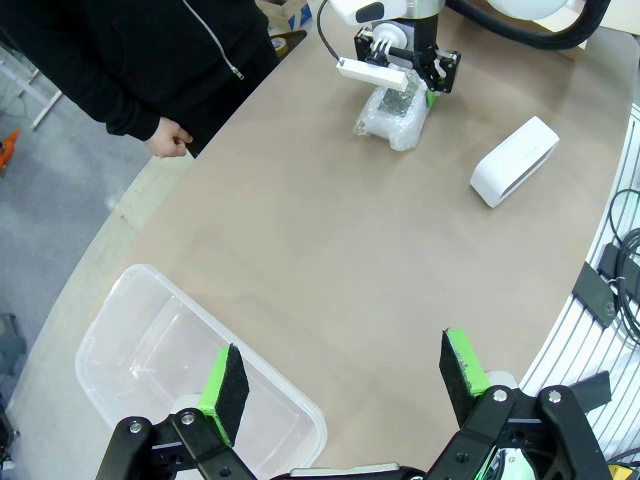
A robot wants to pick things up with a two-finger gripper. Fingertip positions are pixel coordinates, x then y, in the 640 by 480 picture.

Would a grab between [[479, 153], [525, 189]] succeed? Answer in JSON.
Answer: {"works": true}

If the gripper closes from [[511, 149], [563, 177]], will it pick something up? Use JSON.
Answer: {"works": false, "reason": "finger_hits_object"}

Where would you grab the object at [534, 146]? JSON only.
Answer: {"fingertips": [[490, 143], [538, 180]]}

